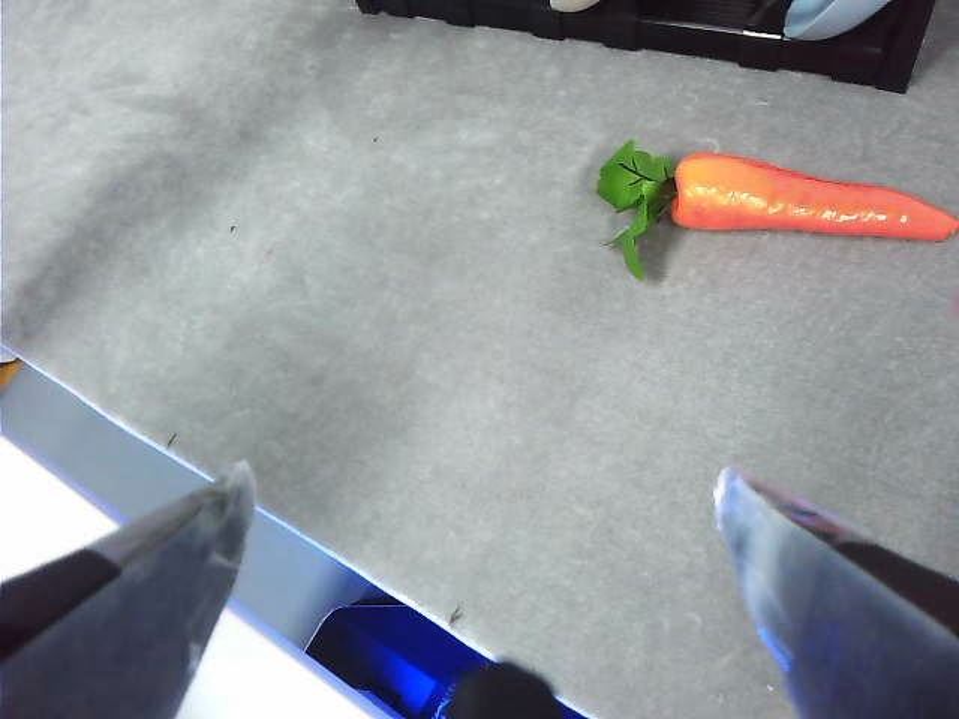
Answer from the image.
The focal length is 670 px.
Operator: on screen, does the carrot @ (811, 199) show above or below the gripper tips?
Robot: above
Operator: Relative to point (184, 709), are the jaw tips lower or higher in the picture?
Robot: higher
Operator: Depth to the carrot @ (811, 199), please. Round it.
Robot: 35 cm
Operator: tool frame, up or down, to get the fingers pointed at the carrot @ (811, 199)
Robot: up
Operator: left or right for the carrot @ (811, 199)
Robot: right
